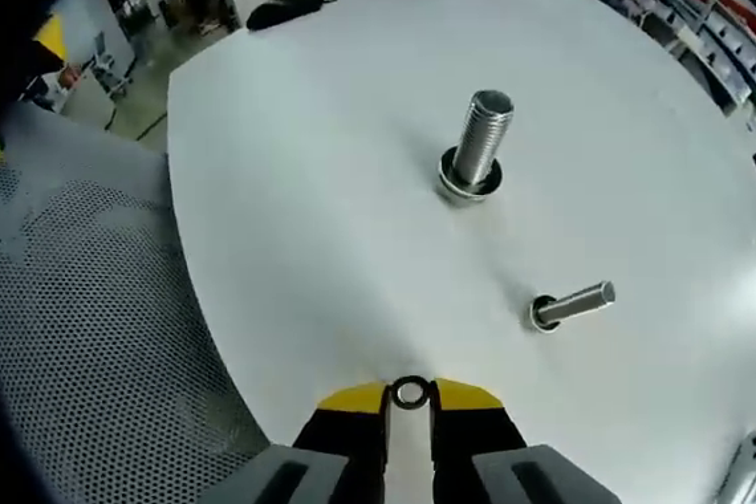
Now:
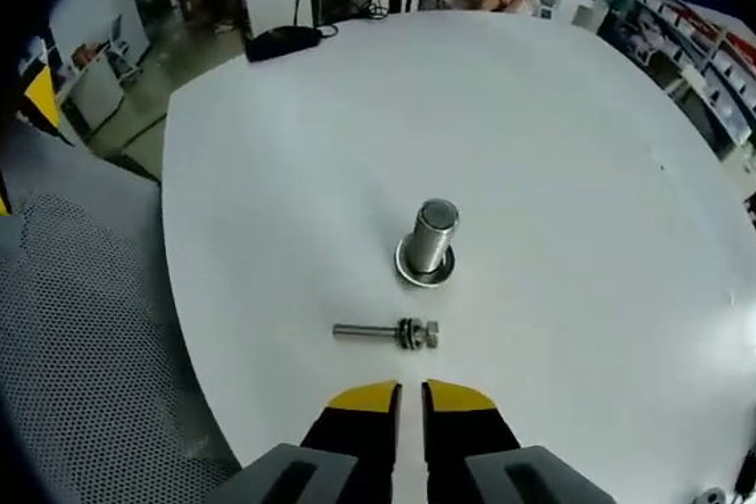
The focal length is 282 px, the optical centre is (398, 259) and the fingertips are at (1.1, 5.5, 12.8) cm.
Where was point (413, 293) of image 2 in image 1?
[460, 211]
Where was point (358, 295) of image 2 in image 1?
[400, 217]
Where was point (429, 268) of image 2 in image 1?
[477, 177]
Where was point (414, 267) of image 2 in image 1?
[461, 176]
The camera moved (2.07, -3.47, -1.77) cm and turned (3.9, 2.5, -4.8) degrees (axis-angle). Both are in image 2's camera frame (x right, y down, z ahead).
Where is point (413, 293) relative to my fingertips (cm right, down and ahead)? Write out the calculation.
Match in image 1: (460, 211)
Lens distortion: small
Corrected for the turn = (460, 211) rotated by (-3.9, -2.5, 4.8) degrees = (450, 236)
Shift in y = 236 - 293 = -57 px
Pixels from centre = 236 - 259 = -23 px
Depth = (focal length * move down - pixels from centre * move ahead) / shift = (282 * (-3.47) - (-23) * (-1.77)) / (-57) = (-978.54 - 40.71) / (-57) = -1019.25 / (-57) = 17.9 cm
Right of the camera = (x - centre x) * depth / focal length = (413 - 398) * 17.9 / 282 = 1.0 cm
Down from the camera = (y - centre y) * depth / focal length = (293 - 259) * 17.9 / 282 = 2.2 cm
Offset = (right, down, depth) - fingertips = (1.0, 2.2, 17.9) - (1.1, 5.5, 12.8) = (-0.1, -3.3, 5.1) cm
Is that point where the fingertips would close? no
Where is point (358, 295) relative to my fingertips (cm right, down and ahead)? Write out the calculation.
Match in image 1: (400, 217)
Lens distortion: small
Corrected for the turn = (400, 217) rotated by (-3.9, -2.5, 4.8) degrees = (390, 236)
Shift in y = 236 - 295 = -59 px
Pixels from centre = 236 - 259 = -23 px
Depth = (focal length * move down - pixels from centre * move ahead) / shift = (282 * (-3.47) - (-23) * (-1.77)) / (-59) = (-978.54 - 40.71) / (-59) = -1019.25 / (-59) = 17.3 cm
Right of the camera = (x - centre x) * depth / focal length = (358 - 398) * 17.3 / 282 = -2.5 cm
Down from the camera = (y - centre y) * depth / focal length = (295 - 259) * 17.3 / 282 = 2.2 cm
Offset = (right, down, depth) - fingertips = (-2.5, 2.2, 17.3) - (1.1, 5.5, 12.8) = (-3.6, -3.3, 4.5) cm
Is that point where the fingertips would close? no
